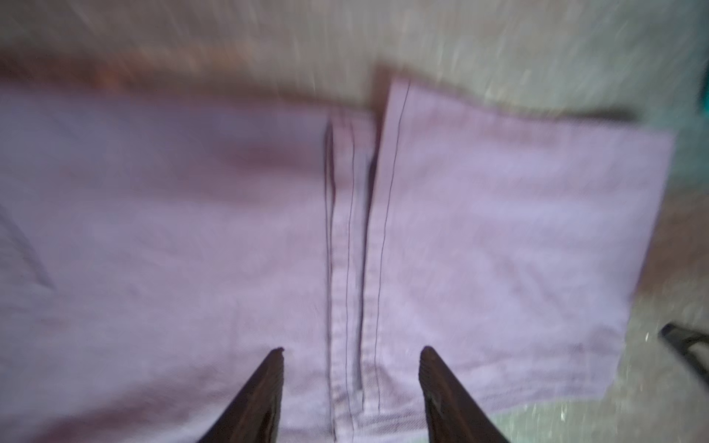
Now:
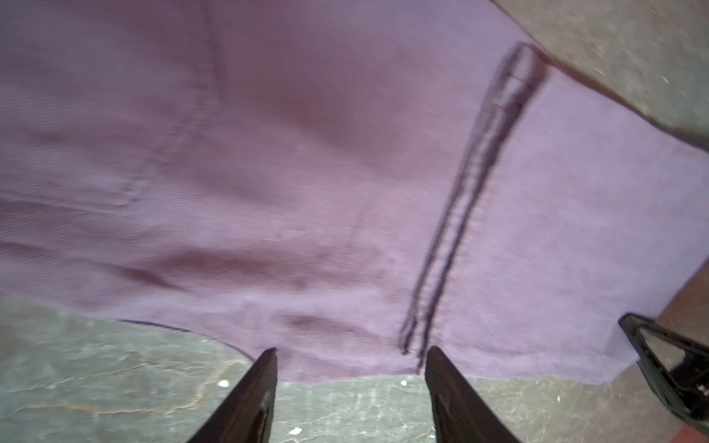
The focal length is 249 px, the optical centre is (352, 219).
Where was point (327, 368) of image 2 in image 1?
out of view
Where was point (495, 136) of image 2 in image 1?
[352, 199]
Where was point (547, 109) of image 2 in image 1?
[402, 153]
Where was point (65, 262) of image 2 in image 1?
out of view
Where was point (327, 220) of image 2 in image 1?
[198, 342]
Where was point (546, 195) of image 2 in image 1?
[436, 230]
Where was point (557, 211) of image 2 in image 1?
[457, 240]
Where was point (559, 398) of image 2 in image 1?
[563, 414]
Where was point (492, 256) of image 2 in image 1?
[400, 310]
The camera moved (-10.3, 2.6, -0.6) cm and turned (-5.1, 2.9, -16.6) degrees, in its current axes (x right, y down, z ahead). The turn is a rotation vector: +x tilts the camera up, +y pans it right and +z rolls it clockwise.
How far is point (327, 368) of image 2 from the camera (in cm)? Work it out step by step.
Same point in image 1: out of view, so can't triangulate
Estimated depth ~ 19.9 cm
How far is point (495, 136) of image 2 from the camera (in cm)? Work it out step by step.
Same point in image 1: (352, 199)
Lens distortion: small
With the camera's turn undone = (352, 199) rotated by (5.1, -2.9, 16.6) degrees = (348, 176)
Parallax in x = 348 - 495 = -147 px
Pixels from centre = 348 - 352 = -4 px
Depth = (focal length * move right - pixels from centre * move ahead) / parallax = (249 * (-10.3) - (-4) * (-0.6)) / (-147) = (-2564.7 - 2.4) / (-147) = -2567.1 / (-147) = 17.5 cm
